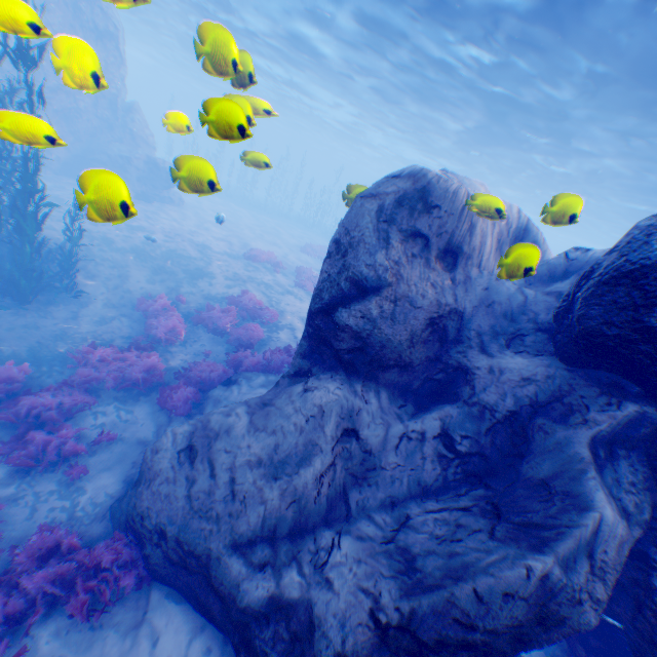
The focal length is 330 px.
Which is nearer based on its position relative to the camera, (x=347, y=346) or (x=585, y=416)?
(x=585, y=416)

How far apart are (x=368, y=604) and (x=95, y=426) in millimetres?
7716

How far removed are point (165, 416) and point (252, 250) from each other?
13909 mm

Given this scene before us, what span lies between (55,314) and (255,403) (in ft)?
30.7

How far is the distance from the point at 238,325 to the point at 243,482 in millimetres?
8708

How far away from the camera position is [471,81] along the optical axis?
54.2ft

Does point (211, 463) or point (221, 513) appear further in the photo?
point (211, 463)

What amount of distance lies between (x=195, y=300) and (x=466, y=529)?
1285 cm

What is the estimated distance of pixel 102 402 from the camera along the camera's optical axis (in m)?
8.83

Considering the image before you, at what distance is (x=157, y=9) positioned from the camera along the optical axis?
1001 inches

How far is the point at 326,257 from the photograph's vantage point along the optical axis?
6.07m

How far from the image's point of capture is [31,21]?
314 cm

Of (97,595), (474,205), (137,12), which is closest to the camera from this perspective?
(474,205)

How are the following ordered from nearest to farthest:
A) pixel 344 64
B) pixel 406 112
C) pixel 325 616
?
pixel 325 616 < pixel 344 64 < pixel 406 112

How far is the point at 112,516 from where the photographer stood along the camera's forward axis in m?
6.55

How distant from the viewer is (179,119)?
17.0 feet

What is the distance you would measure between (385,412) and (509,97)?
61.5ft

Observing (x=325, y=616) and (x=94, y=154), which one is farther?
(x=94, y=154)

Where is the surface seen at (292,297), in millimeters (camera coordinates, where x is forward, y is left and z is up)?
(17078, 1895, 1628)

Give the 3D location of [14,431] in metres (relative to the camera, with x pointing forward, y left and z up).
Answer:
(7.66, 7.32, -2.41)

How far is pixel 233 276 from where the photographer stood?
660 inches

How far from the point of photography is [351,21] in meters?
15.5

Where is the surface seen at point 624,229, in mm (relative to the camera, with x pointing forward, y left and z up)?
(33656, -30343, 10149)
